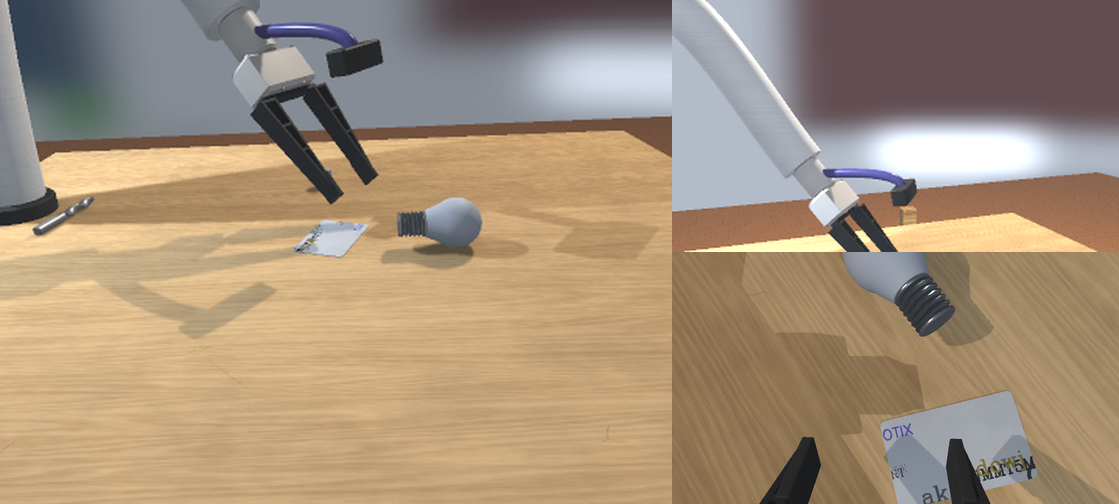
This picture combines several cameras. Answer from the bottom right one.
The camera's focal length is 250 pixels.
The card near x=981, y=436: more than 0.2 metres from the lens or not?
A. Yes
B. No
B. No

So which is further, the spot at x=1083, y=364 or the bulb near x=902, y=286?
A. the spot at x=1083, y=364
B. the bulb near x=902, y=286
A. the spot at x=1083, y=364

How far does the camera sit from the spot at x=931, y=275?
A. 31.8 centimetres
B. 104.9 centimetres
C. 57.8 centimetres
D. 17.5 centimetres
D. 17.5 centimetres

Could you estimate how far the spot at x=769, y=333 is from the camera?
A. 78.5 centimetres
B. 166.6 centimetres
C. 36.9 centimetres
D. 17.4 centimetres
D. 17.4 centimetres

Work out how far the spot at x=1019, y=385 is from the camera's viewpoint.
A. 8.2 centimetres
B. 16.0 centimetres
B. 16.0 centimetres

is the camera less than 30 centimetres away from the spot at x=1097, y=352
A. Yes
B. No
A. Yes

